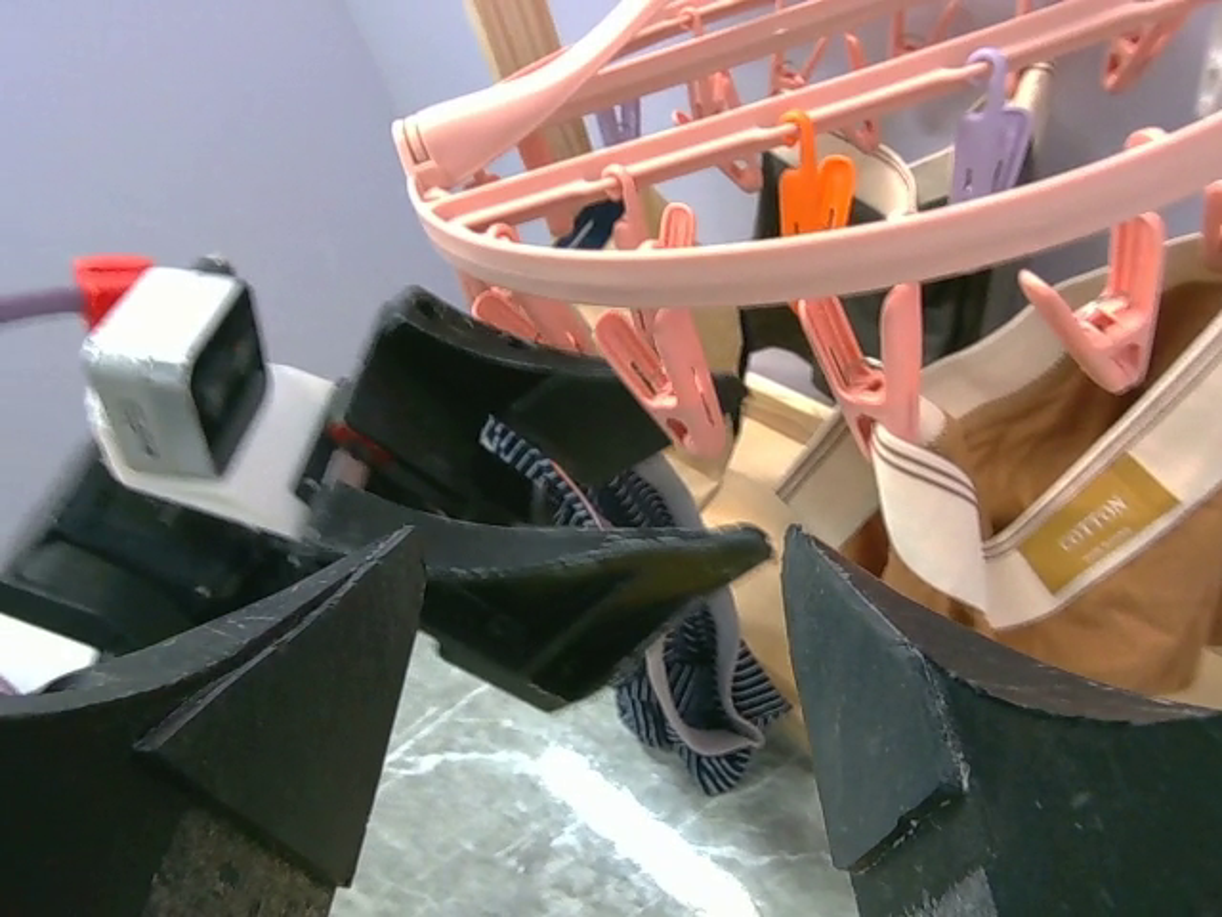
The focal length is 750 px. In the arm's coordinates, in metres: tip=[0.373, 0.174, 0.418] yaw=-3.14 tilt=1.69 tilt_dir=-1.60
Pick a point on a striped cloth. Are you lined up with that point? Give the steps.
Striped cloth: at (707, 673)
Spot straight below the gripper: below the picture
Error right in the picture ≈ -0.034 m
Error up in the picture ≈ 0.144 m
Picture right, in the arm's axes = (cos(yaw), sin(yaw)) = (cos(-3.14), sin(-3.14)) = (-1.000, -0.002)
Picture up, in the arm's axes = (-sin(yaw), cos(yaw)) = (0.002, -1.000)
Move = error right × picture right + error up × picture up = -0.034 × (-1.000, -0.002) + 0.144 × (0.002, -1.000) = (0.034, -0.144) m
Target = tip + move = (0.373, 0.174) + (0.034, -0.144) = (0.407, 0.030) m
Length of the move = √(0.034² + (-0.144)²) = 0.148 m
Lined up (within 0.02 m)? 0.148 ≥ 0.02, so no
